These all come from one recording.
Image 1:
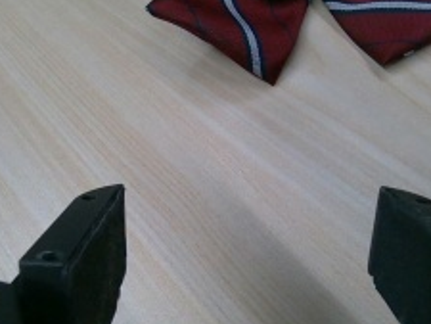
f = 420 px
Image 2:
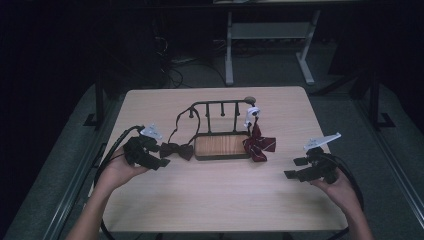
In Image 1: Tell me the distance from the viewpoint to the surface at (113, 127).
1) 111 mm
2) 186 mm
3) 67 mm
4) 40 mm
2) 186 mm
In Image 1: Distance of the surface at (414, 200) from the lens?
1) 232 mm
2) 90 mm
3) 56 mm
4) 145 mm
2) 90 mm
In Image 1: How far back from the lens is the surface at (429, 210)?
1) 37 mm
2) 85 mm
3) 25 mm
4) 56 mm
2) 85 mm
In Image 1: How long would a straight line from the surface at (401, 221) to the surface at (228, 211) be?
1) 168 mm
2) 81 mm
2) 81 mm
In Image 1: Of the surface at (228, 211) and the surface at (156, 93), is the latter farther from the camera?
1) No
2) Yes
2) Yes
